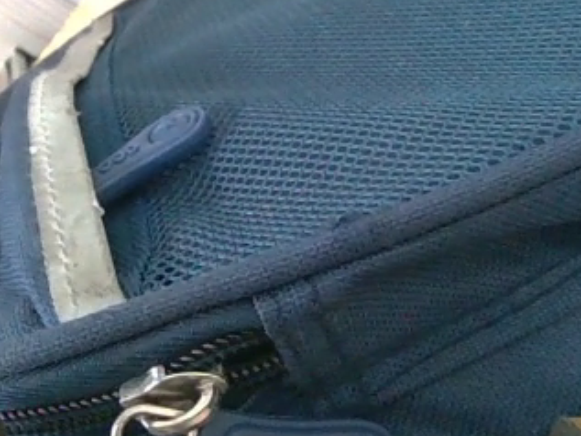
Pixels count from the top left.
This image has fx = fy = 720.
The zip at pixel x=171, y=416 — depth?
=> 109 mm or so.
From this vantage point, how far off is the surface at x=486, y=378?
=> I'd estimate 115 mm.
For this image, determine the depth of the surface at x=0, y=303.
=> It's roughly 130 mm from the lens.
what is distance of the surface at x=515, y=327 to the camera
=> The surface at x=515, y=327 sits about 116 mm away.
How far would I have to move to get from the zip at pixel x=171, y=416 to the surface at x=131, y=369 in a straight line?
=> That's roughly 9 mm.
